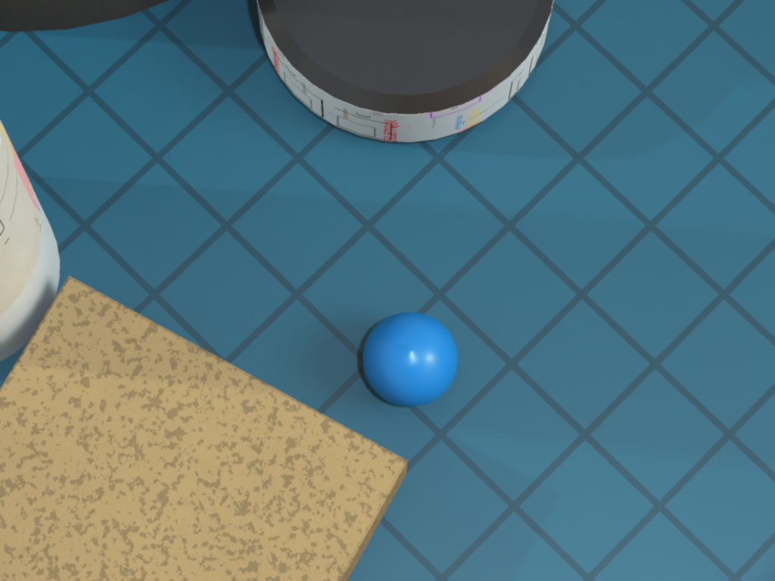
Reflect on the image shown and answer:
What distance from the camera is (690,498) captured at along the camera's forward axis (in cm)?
66.0

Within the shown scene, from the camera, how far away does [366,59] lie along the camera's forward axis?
0.653 meters

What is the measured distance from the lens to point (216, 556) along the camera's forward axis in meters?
0.630

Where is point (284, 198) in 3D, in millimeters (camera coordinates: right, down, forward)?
(-30, -26, 680)

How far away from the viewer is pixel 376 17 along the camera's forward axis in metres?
0.656

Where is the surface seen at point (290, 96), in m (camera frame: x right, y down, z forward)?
(-0.028, -0.056, 0.687)

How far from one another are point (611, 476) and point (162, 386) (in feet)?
0.420

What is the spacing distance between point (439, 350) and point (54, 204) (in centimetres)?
12.2

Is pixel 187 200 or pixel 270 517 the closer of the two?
pixel 270 517

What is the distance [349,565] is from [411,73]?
136 millimetres

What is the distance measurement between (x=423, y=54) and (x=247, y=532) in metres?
0.140

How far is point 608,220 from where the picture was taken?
67.9cm

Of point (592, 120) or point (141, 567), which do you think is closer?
point (141, 567)

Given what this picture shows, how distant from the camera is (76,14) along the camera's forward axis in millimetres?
681

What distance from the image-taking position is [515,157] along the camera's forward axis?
684 mm

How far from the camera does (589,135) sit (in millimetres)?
685

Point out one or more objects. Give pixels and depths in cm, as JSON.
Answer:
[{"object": "ball", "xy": [409, 359], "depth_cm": 64.2}]
